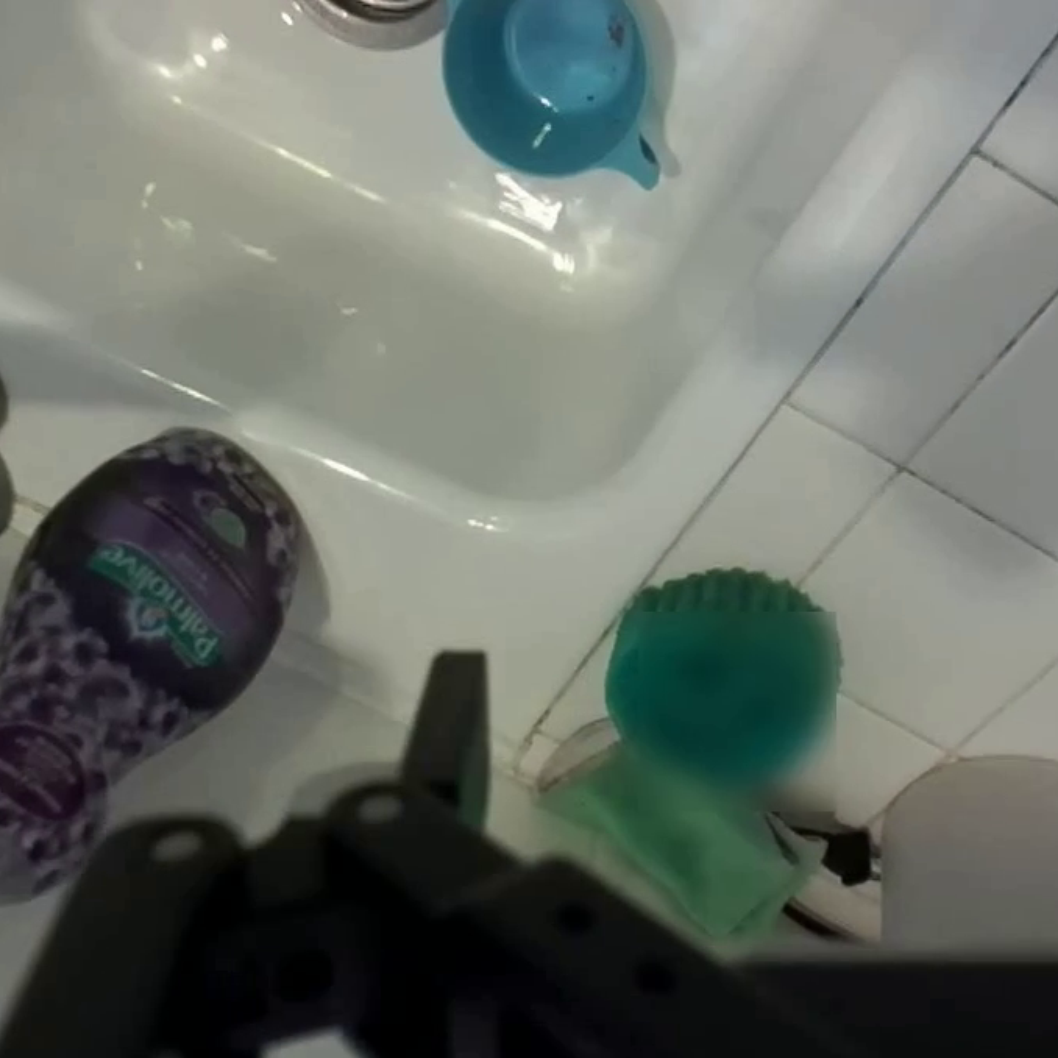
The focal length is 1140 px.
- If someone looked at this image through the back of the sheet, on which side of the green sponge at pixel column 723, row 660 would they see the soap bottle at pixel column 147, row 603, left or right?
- Right.
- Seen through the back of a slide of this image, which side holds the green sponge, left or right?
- Left.
